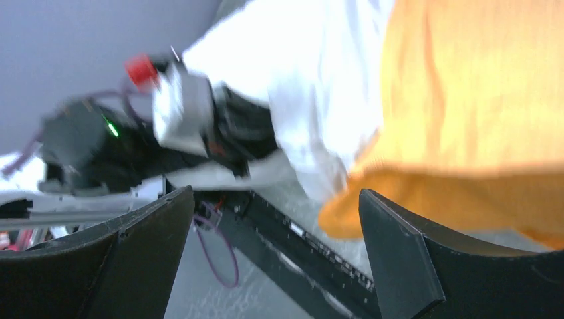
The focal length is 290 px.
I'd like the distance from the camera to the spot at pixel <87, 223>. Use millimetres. around 575 mm
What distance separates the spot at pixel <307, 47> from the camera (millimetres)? around 275 mm
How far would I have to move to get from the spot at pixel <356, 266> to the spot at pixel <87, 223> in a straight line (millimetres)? around 528 mm
